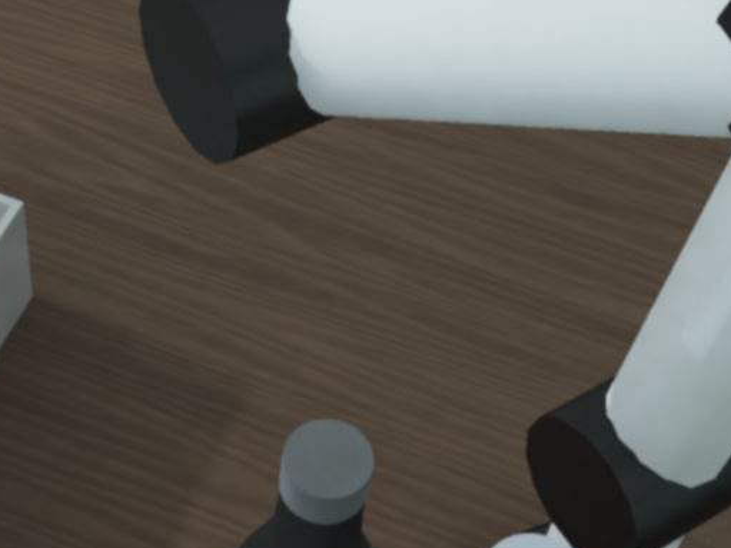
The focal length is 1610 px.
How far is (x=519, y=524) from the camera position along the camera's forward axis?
0.79m

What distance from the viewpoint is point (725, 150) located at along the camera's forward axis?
0.95 meters

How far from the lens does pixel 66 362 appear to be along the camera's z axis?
81.4 centimetres

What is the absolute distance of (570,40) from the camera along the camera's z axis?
45.9 centimetres

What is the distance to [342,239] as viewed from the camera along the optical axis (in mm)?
880

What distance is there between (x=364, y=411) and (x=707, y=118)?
0.40 meters

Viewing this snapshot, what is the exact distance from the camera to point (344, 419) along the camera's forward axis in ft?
2.66

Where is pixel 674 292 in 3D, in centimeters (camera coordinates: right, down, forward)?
(10.1, 0.6, 52.6)

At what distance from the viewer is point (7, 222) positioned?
768 millimetres

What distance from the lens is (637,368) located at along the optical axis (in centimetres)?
56.3

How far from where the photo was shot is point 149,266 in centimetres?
85.5

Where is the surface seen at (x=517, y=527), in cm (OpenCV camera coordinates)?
(7.4, 12.3, 78.3)

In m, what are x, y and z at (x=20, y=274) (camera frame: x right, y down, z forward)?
(-0.173, 0.000, 0.808)

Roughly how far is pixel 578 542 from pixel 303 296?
0.27 meters
